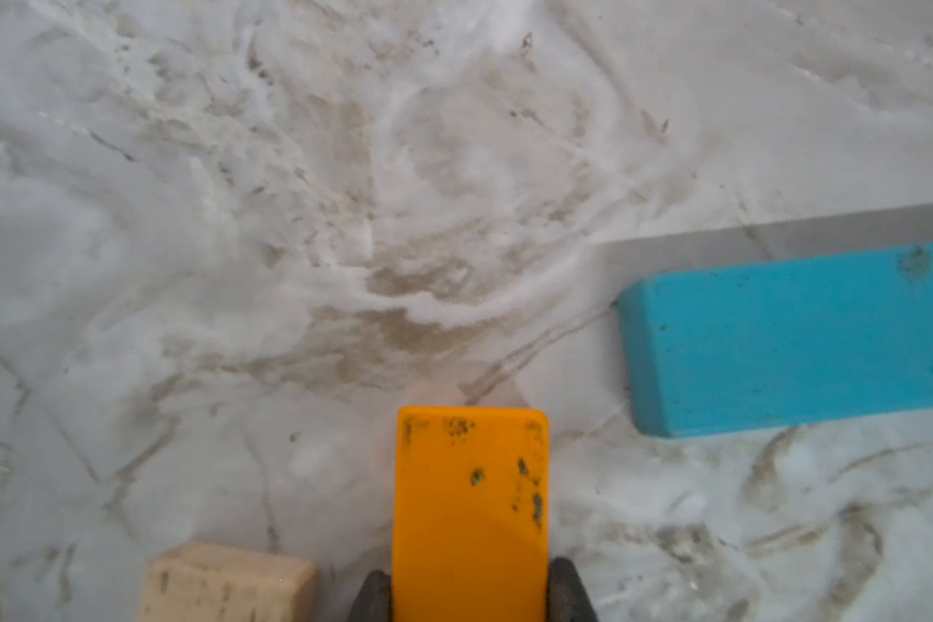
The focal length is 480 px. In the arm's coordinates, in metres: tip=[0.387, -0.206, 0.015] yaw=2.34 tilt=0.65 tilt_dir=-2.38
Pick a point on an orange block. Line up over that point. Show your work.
Orange block: at (468, 491)
Going straight down, the gripper lands at: (445, 594)
Gap right in the picture: about 0.004 m
Gap up in the picture: about 0.020 m
Picture right, in the arm's axes = (cos(yaw), sin(yaw)) = (cos(2.34), sin(2.34)) = (-0.696, 0.718)
Picture up, in the arm's axes = (-sin(yaw), cos(yaw)) = (-0.718, -0.696)
Move = gap right * picture right + gap up * picture up = 0.004 * (-0.696, 0.718) + 0.020 * (-0.718, -0.696) = (-0.017, -0.011) m
Target = tip + move = (0.387, -0.206) + (-0.017, -0.011) = (0.370, -0.217) m
Length of the move = sqrt((-0.017)^2 + (-0.011)^2) = 0.02025 m
Lined up before the move (within 0.02 m)? 0.02025 >= 0.02, so no
